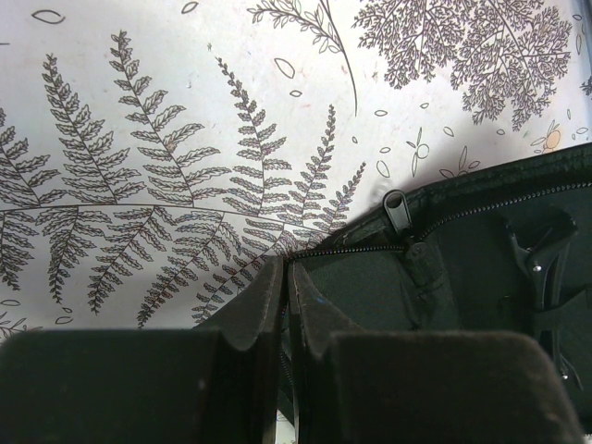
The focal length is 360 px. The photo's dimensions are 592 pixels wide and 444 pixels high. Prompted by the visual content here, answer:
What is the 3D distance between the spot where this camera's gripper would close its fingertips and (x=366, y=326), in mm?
55

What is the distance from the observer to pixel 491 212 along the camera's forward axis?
0.153m

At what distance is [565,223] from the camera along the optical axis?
14.9cm

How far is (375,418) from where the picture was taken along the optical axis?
0.101 feet

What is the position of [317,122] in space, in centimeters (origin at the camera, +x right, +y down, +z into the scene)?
(1.1, -3.8, 13.3)

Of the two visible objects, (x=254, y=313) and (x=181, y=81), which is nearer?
(x=254, y=313)

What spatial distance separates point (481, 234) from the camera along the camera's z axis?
0.523 ft

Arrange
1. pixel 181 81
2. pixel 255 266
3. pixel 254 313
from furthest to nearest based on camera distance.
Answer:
pixel 255 266 → pixel 181 81 → pixel 254 313

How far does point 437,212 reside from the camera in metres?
0.155

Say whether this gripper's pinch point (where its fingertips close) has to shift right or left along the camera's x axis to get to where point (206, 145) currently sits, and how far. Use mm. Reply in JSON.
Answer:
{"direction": "left", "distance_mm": 26}

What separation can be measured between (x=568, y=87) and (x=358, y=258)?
0.136 meters

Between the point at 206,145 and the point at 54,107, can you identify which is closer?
the point at 54,107

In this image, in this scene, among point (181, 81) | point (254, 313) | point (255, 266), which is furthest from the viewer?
point (255, 266)

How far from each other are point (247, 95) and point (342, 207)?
2.38 inches

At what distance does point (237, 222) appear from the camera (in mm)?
137

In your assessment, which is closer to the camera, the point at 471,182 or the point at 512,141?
the point at 471,182

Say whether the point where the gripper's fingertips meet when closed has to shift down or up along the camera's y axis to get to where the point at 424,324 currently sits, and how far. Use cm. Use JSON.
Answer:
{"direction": "down", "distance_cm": 3.2}

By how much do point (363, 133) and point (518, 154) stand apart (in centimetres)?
9.5

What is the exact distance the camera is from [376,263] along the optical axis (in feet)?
0.532

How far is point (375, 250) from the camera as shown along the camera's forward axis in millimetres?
159

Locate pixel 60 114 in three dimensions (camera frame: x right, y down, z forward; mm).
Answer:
(-65, -32, 102)

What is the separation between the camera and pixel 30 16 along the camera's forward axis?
0.301ft

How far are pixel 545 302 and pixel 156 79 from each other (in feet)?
0.629

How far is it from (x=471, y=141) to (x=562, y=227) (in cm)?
5.2

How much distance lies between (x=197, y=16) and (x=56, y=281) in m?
0.096

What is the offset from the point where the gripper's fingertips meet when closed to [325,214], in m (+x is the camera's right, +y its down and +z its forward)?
(0.016, -0.023, 0.001)

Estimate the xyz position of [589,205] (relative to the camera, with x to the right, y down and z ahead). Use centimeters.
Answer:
(12.1, -0.8, 14.4)
